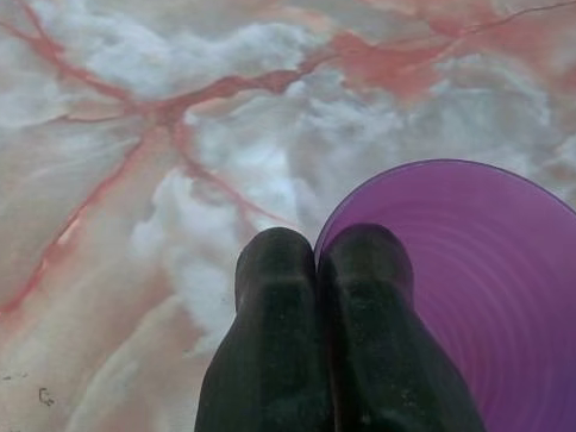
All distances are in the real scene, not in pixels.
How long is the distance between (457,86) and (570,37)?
8.7 cm

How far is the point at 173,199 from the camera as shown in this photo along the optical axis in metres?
0.208

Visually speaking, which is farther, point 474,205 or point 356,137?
point 356,137

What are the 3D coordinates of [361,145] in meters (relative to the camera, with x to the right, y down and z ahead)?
(0.035, -0.033, 0.231)

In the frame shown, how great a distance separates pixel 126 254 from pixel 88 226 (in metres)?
0.021

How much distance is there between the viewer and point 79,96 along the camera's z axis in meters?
0.233

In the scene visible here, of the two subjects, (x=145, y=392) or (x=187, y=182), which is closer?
(x=145, y=392)

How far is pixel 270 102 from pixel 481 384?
0.162 m

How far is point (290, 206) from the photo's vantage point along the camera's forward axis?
21.1 cm

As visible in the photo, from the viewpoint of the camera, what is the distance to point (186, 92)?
239 millimetres

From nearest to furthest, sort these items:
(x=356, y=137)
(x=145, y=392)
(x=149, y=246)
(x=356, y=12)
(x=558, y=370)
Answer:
(x=558, y=370) → (x=145, y=392) → (x=149, y=246) → (x=356, y=137) → (x=356, y=12)

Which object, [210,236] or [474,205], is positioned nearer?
[474,205]

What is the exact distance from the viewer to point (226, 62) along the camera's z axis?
25.2cm

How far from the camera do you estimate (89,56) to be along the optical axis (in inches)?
9.70

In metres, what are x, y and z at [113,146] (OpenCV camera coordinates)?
(-0.080, -0.031, 0.219)

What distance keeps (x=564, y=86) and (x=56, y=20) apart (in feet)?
0.902

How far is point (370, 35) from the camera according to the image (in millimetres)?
270

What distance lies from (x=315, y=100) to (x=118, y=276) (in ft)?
0.417

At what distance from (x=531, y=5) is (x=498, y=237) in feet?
0.770

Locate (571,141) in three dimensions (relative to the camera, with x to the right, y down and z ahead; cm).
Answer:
(14.2, -3.7, 24.3)

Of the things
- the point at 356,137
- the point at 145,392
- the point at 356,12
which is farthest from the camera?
the point at 356,12

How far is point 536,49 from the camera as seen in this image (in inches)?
10.83

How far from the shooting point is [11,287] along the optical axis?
0.183 metres
